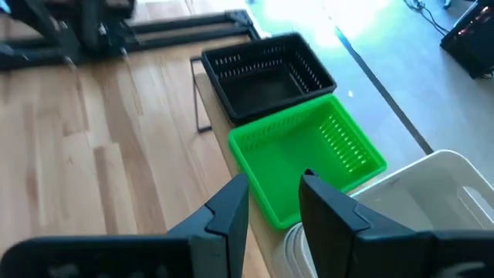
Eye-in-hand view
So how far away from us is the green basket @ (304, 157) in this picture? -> Roughly 34.5 centimetres.
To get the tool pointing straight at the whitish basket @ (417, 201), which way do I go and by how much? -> 18.1 centimetres right and 11.2 centimetres down in the gripper's frame.
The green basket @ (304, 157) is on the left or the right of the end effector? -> For the green basket @ (304, 157), it's right.
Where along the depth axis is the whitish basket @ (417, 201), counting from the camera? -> I'd say 28.6 centimetres.
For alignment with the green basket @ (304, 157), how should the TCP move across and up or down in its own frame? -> The in-plane displacement from the gripper axis to the green basket @ (304, 157) amounts to 6.3 centimetres right and 8.9 centimetres down.
